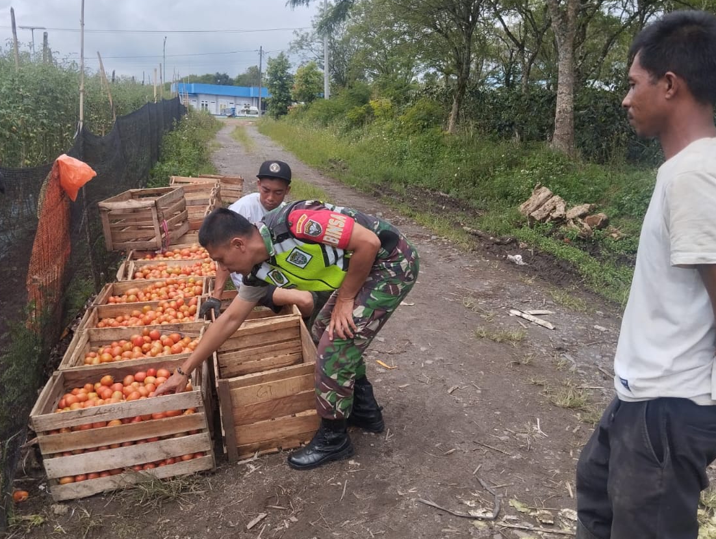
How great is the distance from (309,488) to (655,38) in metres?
3.02

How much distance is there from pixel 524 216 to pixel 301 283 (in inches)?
302

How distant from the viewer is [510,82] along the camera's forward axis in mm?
20949

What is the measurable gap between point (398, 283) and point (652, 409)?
5.78 ft

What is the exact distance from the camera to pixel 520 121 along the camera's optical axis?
1509 cm

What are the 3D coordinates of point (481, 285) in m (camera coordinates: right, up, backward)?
(1.70, -0.22, -7.47)

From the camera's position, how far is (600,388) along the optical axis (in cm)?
477

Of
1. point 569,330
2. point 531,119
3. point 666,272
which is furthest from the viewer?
point 531,119

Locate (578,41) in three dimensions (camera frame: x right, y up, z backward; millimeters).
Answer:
(6890, 7127, -16847)

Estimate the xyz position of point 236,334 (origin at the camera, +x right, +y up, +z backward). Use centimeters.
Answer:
(-94, -50, -417)

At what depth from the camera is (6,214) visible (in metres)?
3.91

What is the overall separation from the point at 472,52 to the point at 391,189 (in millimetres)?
9142

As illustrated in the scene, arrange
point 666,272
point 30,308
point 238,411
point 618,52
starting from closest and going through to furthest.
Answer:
point 666,272
point 238,411
point 30,308
point 618,52

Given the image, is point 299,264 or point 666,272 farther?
point 299,264

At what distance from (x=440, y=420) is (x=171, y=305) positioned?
2.67 m

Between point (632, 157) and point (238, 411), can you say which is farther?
point (632, 157)

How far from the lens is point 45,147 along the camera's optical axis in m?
8.20

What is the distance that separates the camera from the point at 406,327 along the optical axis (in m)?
6.02

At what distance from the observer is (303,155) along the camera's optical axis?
2153 centimetres

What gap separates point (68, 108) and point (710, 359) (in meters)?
11.1

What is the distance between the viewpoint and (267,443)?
3.74 meters

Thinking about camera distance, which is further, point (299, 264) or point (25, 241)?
point (25, 241)

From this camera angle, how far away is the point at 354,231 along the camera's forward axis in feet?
9.70
